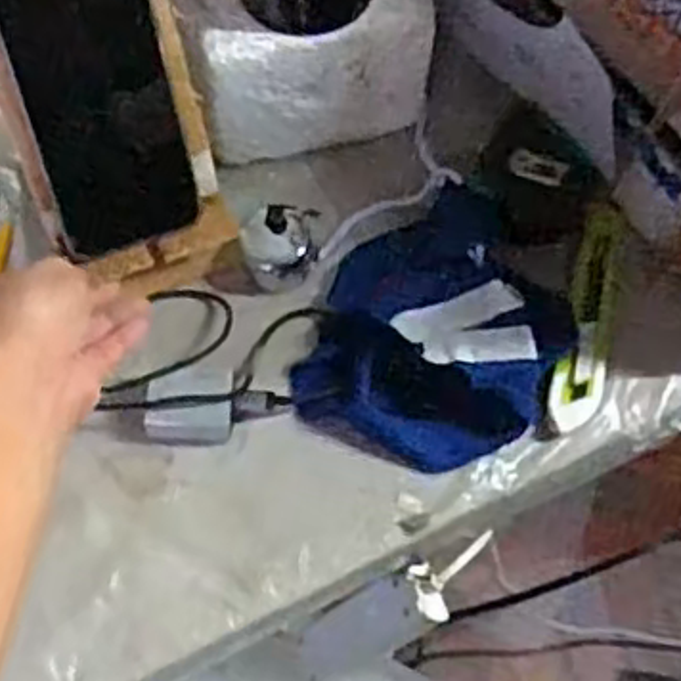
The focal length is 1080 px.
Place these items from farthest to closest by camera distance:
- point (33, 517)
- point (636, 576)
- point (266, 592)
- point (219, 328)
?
point (636, 576)
point (219, 328)
point (266, 592)
point (33, 517)

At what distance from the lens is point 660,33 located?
1.959 feet

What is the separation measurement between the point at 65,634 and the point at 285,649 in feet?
0.674

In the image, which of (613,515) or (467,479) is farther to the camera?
(613,515)

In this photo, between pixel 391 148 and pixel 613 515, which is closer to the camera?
pixel 391 148

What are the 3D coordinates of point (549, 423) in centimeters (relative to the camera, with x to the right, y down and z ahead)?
(11.8, 4.7, 62.5)

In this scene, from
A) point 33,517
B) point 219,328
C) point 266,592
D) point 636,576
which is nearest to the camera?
point 33,517

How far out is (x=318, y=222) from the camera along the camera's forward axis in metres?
0.677

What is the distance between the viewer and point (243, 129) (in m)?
0.666

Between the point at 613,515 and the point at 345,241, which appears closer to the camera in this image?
the point at 345,241

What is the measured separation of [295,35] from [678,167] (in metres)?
0.232

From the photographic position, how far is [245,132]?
0.668m

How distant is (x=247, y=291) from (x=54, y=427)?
21.8 centimetres

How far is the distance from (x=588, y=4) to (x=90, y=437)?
15.06 inches

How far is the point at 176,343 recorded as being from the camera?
26.24 inches

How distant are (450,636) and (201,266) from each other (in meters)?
0.864

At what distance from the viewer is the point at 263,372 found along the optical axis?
638mm

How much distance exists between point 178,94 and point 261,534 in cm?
24.6

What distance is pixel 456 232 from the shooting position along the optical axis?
0.645 meters

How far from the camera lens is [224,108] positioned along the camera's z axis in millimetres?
650

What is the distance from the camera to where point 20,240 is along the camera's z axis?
0.688 meters

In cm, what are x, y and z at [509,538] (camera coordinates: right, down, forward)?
(21.7, 25.4, 142.8)

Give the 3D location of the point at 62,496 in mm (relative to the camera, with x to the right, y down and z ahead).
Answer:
(-155, 87, 600)
